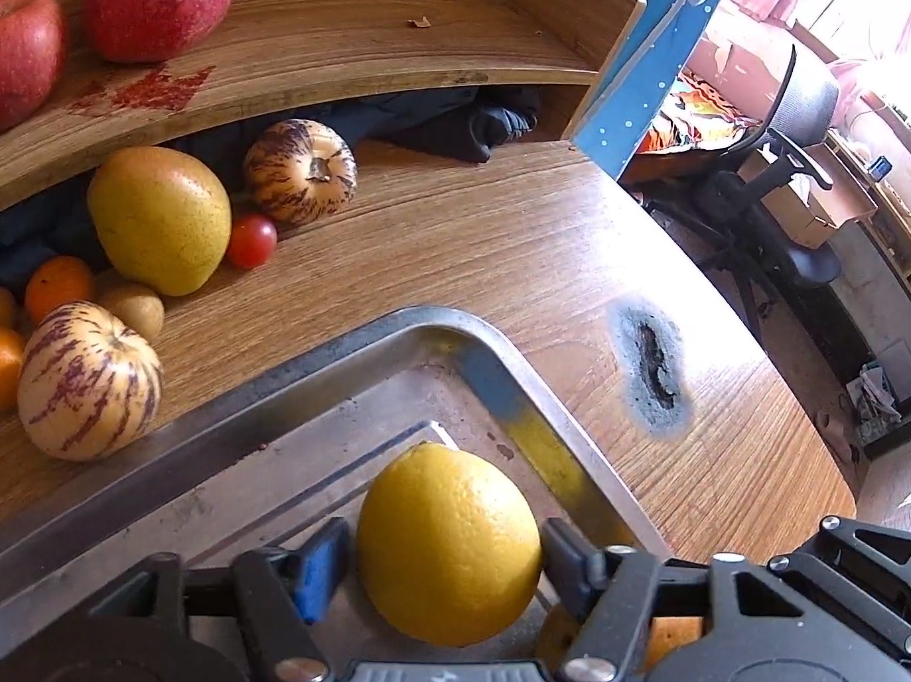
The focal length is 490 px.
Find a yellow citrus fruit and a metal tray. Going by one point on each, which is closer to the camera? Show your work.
Yellow citrus fruit: at (448, 547), depth: about 11.8 cm
Metal tray: at (176, 427), depth: about 15.1 cm
Comparison: 11.8 < 15.1
Closer to the camera: yellow citrus fruit
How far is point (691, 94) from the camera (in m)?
1.499
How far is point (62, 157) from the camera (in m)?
0.124
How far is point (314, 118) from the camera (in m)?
0.213
